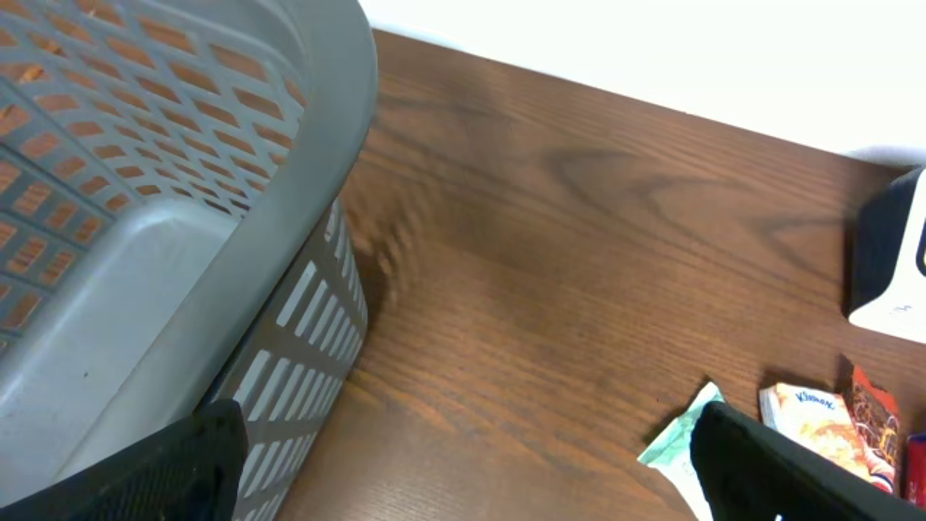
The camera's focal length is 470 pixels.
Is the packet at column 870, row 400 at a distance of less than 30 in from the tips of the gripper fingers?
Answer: yes
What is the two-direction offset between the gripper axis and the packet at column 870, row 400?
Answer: 11.9 in right, then 6.9 in down
